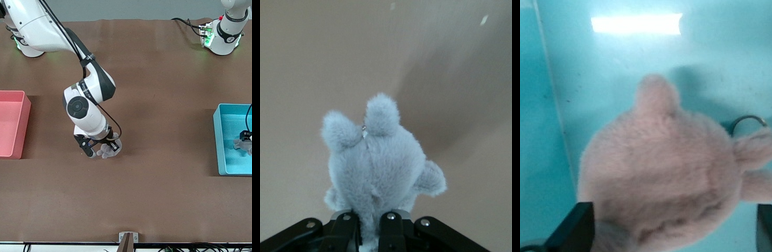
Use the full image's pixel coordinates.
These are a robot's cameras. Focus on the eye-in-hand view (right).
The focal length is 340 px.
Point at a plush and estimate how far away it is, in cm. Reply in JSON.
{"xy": [663, 176], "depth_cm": 15.4}
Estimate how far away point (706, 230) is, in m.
0.161
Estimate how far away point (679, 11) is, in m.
0.208
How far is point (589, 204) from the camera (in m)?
0.155
